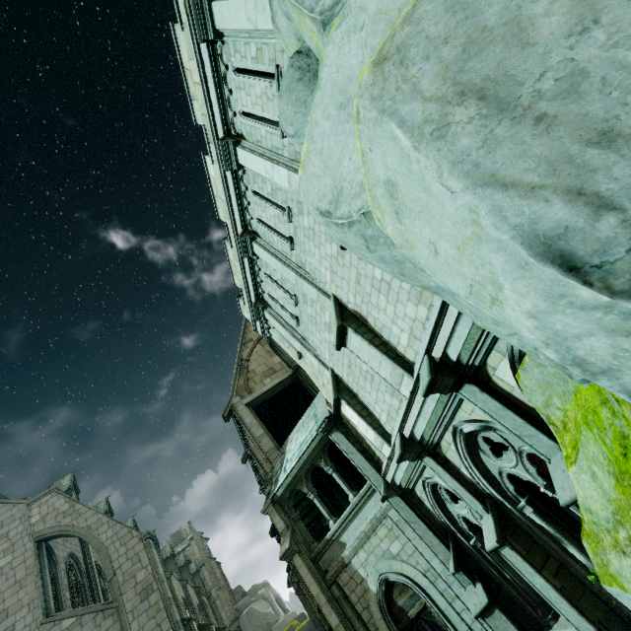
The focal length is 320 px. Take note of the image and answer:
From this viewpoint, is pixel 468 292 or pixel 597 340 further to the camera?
pixel 468 292

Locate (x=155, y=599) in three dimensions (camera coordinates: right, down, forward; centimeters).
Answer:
(-777, 1380, 1530)

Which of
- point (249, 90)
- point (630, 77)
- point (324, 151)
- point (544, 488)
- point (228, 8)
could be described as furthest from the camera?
point (249, 90)

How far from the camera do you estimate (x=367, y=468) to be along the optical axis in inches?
432

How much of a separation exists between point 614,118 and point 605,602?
29.1ft

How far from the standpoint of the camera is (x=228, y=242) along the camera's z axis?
1398 centimetres

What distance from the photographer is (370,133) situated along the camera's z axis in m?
2.00

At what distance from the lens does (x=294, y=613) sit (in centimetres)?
4709

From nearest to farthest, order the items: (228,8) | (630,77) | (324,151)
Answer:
(630,77)
(324,151)
(228,8)

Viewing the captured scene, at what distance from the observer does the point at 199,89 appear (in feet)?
32.1

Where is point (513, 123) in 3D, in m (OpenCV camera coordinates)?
(0.90, -0.87, 1.43)

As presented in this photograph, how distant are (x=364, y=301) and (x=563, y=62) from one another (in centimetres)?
656

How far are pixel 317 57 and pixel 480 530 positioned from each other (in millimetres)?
12528

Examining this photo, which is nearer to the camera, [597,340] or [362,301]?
[597,340]

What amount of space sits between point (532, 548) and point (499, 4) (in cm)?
896

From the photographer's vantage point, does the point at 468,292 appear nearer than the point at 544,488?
Yes

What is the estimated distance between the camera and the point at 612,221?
1219 mm

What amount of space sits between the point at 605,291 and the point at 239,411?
17712mm

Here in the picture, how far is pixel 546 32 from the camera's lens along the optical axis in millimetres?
1396

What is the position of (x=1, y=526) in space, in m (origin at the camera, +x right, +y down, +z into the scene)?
(-17.64, 11.88, 17.72)

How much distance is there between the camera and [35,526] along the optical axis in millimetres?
17594

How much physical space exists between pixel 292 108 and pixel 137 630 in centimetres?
2171

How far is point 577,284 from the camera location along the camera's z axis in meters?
1.27
